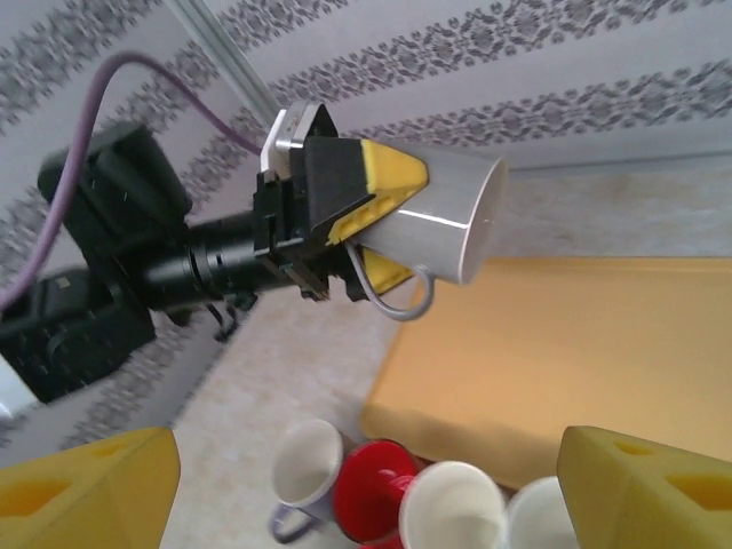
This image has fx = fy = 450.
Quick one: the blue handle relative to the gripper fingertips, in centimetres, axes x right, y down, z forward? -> (-8.2, 19.3, 34.6)
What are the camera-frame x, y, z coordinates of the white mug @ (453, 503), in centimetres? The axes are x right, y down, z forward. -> (7.4, 19.0, 37.9)
